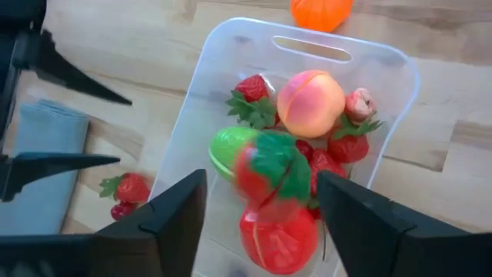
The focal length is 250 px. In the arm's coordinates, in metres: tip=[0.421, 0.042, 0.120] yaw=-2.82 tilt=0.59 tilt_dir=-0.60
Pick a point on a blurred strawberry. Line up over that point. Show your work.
Blurred strawberry: at (269, 171)
Spot straight below the gripper: (296, 174)
Error right in the picture ≈ -0.016 m
Error up in the picture ≈ 0.002 m
Picture right, in the arm's axes = (cos(yaw), sin(yaw)) = (cos(-2.82), sin(-2.82)) = (-0.949, -0.316)
Picture up, in the arm's axes = (-sin(yaw), cos(yaw)) = (0.316, -0.949)
Move = error right * picture right + error up * picture up = -0.016 * (-0.949, -0.316) + 0.002 * (0.316, -0.949) = (0.016, 0.003) m
New position = tip + move = (0.421, 0.042) + (0.016, 0.003) = (0.437, 0.045) m
Distance to move = sqrt(0.016^2 + 0.003^2) = 0.016 m
Lined up already (within 0.02 m)? 0.016 < 0.02, so yes
